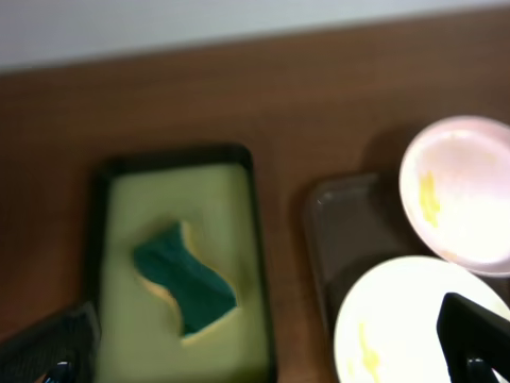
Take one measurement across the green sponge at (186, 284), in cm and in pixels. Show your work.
Real size ≈ 11.0 cm
Edge pixels: (154, 238), (213, 323)
Size in the image = √((213 - 154)² + (323 - 238)²) = 103 px
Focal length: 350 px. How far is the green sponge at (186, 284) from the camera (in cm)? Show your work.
Distance = focal length × real size / size in the image = 350 × 11.0 / 103 = 37.4 cm
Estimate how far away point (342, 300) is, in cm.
37.2
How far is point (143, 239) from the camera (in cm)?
40.4
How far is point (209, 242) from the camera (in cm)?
40.1
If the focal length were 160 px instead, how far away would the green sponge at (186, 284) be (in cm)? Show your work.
Distance = focal length × real size / size in the image = 160 × 11.0 / 103 = 17.1 cm
